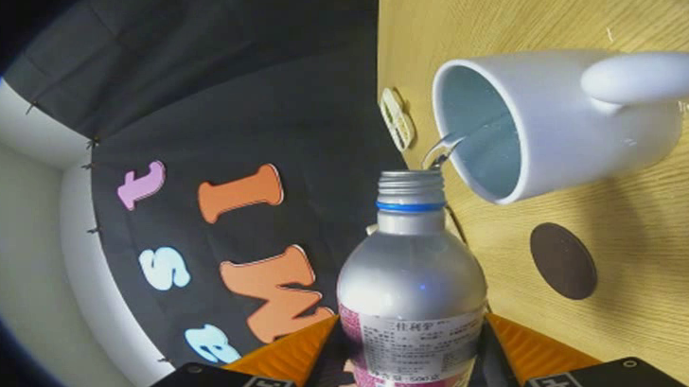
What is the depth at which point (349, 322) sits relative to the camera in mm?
114

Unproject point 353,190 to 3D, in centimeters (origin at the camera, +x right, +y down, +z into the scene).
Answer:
(2.9, -1.1, 103.2)

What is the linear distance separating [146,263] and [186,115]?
25.77 inches

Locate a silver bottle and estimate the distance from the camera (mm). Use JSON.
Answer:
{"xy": [408, 284], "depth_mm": 102}

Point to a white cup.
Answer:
(547, 124)

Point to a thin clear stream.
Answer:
(443, 148)

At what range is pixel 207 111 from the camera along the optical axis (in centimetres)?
101.5

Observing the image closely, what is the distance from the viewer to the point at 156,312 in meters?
0.985

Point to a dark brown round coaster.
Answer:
(563, 260)

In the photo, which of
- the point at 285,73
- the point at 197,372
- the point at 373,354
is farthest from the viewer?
the point at 285,73

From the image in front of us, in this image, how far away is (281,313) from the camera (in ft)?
3.263

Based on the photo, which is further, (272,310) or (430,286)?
(272,310)

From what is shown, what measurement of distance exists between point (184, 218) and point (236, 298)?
0.381 m

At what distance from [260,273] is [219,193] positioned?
35.1 cm

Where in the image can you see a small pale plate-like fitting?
[395, 116]

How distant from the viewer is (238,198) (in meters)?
1.042

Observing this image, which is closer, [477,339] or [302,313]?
[477,339]

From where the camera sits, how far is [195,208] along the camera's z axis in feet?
3.425

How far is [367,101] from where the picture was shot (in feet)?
3.415

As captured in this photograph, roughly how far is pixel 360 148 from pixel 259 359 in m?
0.985

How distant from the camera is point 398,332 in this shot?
0.327 ft

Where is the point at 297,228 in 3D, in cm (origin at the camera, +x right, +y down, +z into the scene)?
(-16.0, 13.2, 102.7)
